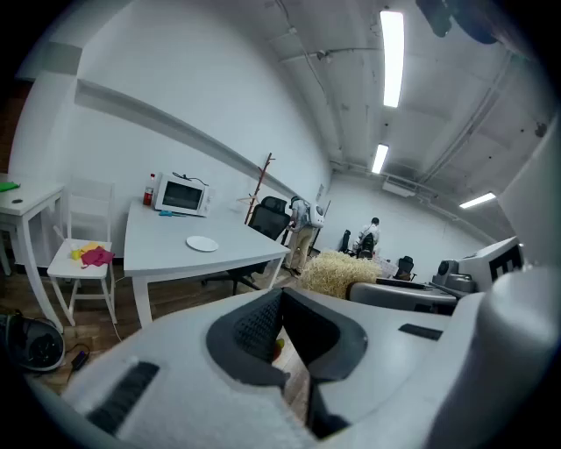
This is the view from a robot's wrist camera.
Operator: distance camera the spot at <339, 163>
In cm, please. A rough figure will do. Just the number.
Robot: 375
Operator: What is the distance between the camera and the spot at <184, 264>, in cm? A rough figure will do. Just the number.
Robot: 39
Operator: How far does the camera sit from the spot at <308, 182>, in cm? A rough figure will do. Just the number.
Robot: 312
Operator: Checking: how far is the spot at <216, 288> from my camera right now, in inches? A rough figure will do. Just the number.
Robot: 51
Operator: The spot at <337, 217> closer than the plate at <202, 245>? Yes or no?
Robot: No.
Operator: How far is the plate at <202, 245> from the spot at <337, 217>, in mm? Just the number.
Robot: 4365
